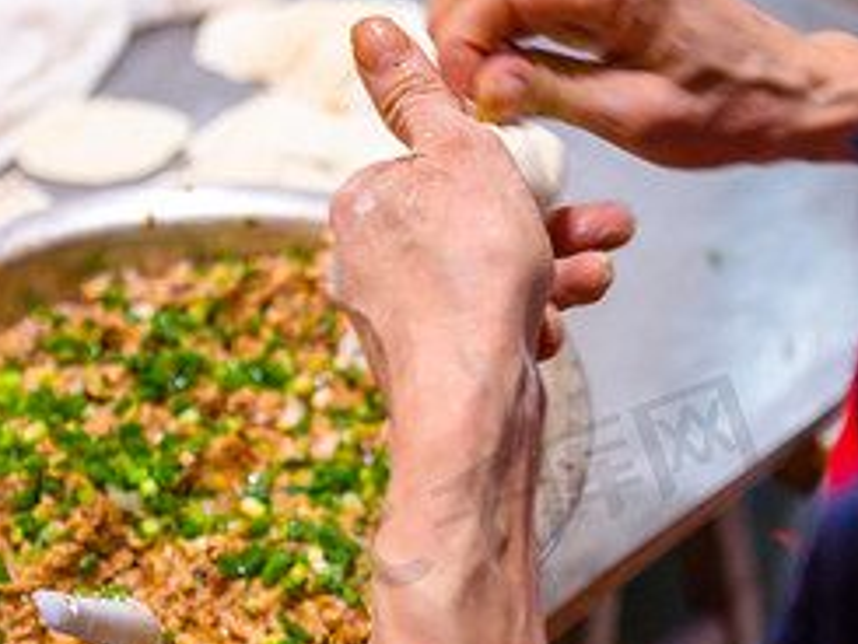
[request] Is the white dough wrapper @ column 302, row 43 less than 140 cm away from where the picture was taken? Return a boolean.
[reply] true
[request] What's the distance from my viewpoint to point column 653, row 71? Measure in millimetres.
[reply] 502
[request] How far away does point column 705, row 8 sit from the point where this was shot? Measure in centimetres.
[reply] 49.5
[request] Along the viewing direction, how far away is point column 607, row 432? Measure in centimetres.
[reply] 59.7
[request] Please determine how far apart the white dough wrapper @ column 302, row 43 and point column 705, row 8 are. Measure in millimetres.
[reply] 297
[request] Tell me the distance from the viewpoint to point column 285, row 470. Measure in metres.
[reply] 0.516
